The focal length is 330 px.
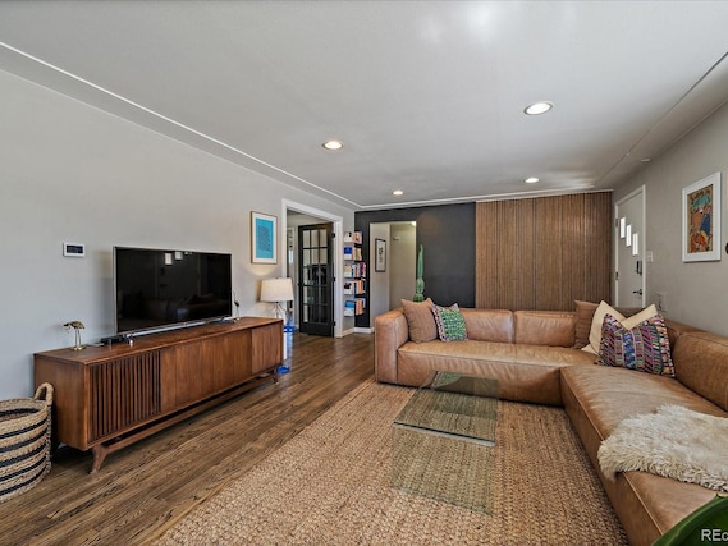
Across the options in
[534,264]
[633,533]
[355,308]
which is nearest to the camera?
[633,533]

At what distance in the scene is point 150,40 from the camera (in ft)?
5.46

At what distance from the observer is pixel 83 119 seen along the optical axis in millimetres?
2310

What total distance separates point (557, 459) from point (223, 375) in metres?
2.49

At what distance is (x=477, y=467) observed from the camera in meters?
1.95

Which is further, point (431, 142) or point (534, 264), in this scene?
point (534, 264)

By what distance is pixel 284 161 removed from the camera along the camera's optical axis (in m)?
3.41

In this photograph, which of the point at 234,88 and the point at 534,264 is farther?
the point at 534,264

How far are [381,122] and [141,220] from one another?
2039mm

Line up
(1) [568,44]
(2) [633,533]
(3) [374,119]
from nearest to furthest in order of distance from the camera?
(2) [633,533] → (1) [568,44] → (3) [374,119]

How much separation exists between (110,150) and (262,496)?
2.55 m

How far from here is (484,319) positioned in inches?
142

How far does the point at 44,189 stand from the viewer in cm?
213

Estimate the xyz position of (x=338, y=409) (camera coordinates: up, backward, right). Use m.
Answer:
(-1.14, -2.76, -0.21)

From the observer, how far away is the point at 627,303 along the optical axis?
12.8 ft

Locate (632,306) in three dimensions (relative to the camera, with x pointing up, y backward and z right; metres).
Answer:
(-0.39, -3.76, 3.16)

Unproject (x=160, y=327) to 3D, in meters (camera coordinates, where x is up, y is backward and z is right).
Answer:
(-0.43, -2.61, -1.57)

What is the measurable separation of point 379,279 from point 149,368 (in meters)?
4.81

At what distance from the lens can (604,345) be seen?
2.54m

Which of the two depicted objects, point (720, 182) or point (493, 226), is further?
point (493, 226)

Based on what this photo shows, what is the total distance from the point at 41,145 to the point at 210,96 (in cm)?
107

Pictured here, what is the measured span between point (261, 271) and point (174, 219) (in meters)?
1.19

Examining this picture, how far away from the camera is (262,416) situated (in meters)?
2.67
